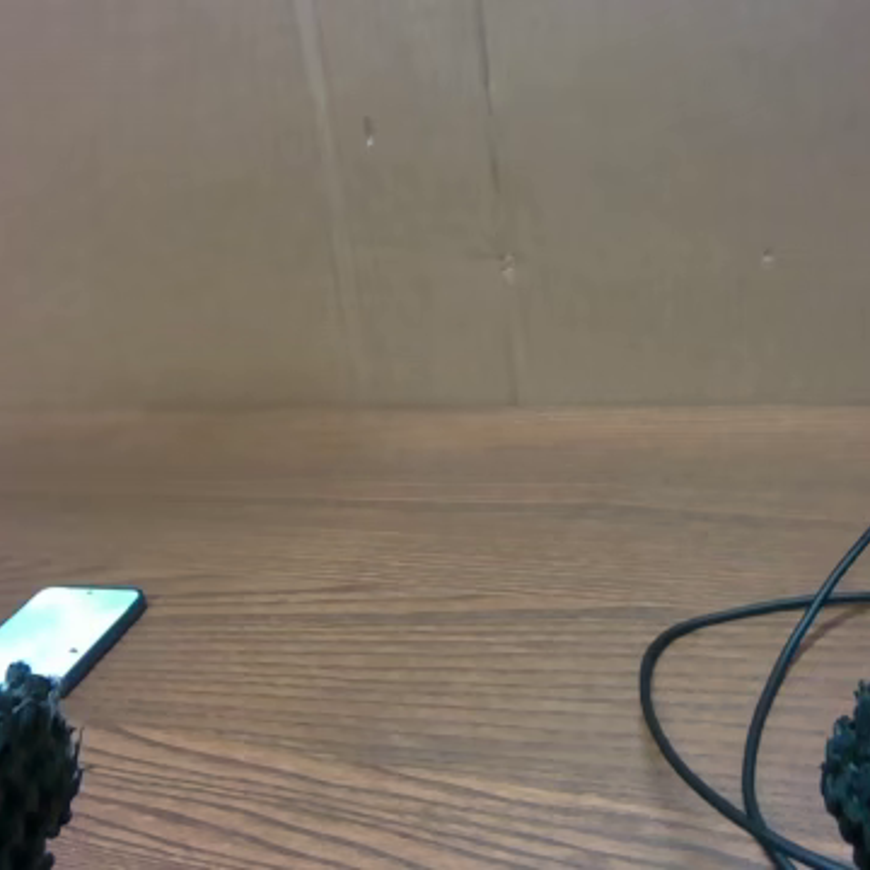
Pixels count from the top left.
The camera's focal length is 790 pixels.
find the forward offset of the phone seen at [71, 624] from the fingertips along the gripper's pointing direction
0.277 m in the pointing direction.
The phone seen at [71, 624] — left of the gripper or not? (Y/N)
Y
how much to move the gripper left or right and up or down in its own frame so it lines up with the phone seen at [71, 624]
It's 0.223 m left and 0.207 m down.
